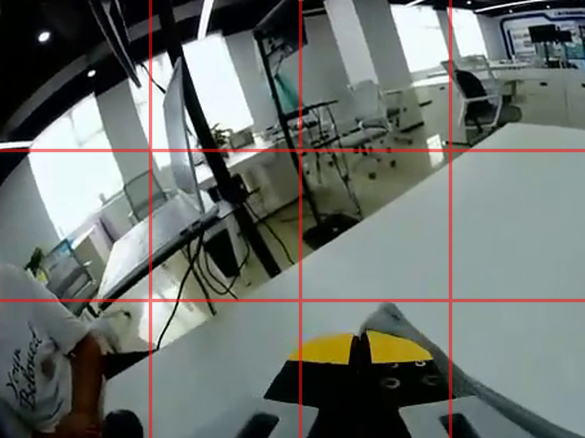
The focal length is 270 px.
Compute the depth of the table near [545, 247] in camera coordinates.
0.7 feet
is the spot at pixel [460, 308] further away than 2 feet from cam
nope
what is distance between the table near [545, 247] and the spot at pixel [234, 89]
15.1 feet
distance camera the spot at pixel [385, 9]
10.4 feet
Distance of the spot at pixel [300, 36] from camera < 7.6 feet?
yep
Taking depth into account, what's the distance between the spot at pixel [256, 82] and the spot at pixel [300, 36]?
10.7 feet
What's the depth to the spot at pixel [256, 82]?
13.6 feet
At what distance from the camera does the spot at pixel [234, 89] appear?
13.3 feet
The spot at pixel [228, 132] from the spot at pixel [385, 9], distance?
10.3 feet
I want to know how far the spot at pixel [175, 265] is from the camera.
9.2 feet
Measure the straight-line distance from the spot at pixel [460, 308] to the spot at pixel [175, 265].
9.9 feet
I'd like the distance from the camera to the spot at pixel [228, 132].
9.4 feet
